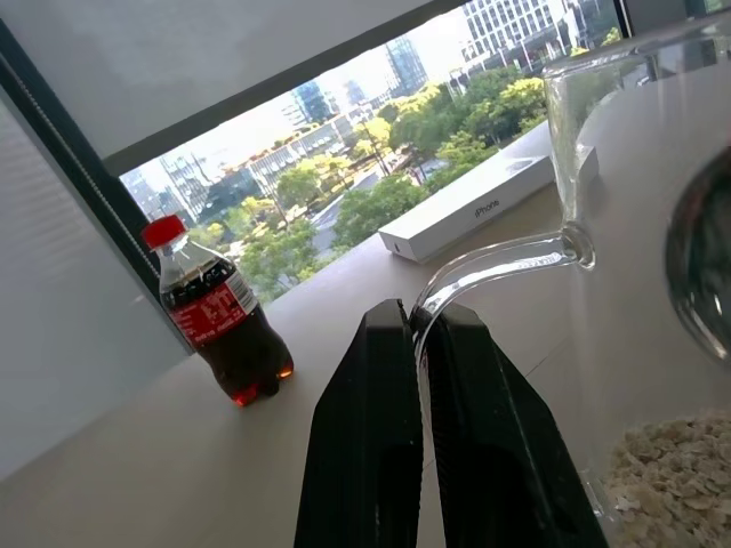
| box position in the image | (481, 206) |
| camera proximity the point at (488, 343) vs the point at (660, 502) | the point at (488, 343) |
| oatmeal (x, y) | (673, 481) |
